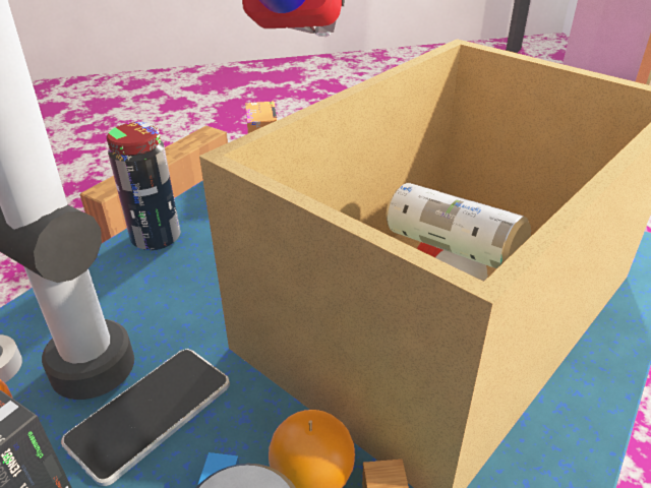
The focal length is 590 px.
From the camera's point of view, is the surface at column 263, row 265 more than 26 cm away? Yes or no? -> yes
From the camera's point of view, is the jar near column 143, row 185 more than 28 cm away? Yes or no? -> yes
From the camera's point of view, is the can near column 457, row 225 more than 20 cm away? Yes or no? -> yes
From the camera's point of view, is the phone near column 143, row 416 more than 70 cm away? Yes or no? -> no
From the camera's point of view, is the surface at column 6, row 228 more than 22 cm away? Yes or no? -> yes
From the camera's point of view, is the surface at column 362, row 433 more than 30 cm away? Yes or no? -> yes
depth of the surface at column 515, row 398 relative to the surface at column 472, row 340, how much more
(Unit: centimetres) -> 12.8 cm
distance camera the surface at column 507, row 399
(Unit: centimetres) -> 45.7 cm
